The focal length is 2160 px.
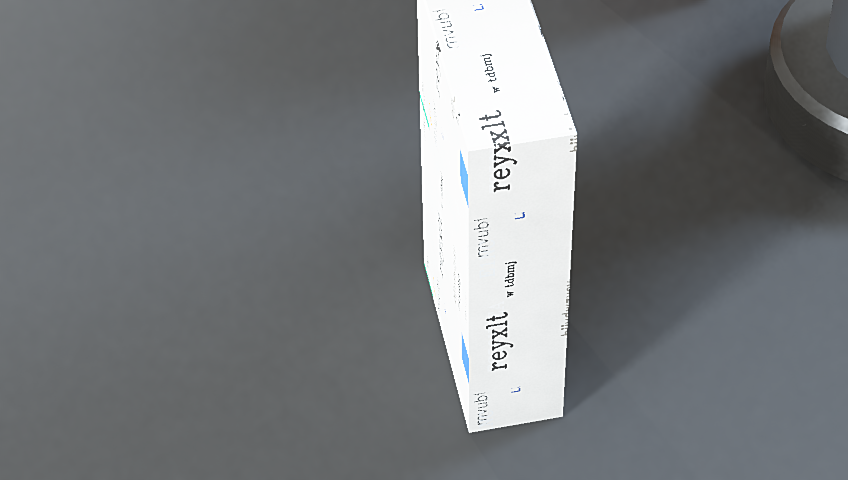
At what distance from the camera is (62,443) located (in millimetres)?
837

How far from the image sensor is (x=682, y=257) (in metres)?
0.894

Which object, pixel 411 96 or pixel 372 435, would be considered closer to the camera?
pixel 372 435

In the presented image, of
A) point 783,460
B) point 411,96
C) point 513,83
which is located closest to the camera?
point 513,83

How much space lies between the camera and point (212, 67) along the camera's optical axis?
0.973 m

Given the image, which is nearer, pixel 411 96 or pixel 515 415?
pixel 515 415

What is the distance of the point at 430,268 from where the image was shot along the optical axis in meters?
0.874

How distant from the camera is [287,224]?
0.910m

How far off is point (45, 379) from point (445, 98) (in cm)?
21.8

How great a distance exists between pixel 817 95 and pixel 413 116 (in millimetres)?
176

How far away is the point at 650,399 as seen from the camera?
2.775 ft

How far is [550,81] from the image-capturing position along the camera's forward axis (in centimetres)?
73.7

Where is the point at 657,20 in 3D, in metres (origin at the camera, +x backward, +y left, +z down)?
(-0.988, -0.107, -0.101)

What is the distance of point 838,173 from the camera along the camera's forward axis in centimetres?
91.5

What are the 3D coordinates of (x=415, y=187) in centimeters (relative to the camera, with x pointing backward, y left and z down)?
(-92.2, 0.4, -2.2)

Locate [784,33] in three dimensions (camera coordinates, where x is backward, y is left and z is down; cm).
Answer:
(-93.1, -15.5, -8.9)

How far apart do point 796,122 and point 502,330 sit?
197mm

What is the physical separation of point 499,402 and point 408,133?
16.5 centimetres

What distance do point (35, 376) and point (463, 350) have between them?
17.6 cm

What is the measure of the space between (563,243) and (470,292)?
0.126ft

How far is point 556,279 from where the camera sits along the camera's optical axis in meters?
0.776

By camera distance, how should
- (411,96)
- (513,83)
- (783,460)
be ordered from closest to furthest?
(513,83) → (783,460) → (411,96)

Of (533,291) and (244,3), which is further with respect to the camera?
(244,3)
